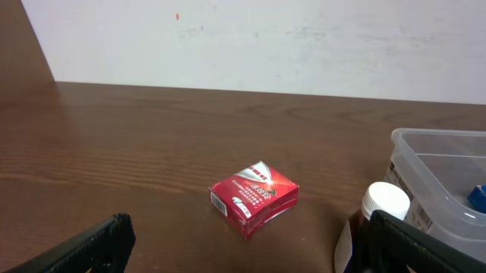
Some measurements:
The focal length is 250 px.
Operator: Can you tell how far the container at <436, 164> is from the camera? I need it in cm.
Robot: 30.7 cm or so.
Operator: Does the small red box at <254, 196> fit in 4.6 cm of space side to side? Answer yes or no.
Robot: no
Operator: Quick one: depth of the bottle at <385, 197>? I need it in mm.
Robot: Roughly 183 mm.
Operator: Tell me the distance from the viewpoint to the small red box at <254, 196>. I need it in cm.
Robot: 28.0 cm from the camera.
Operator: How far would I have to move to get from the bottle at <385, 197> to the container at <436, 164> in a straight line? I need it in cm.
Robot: Estimated: 18.4 cm.
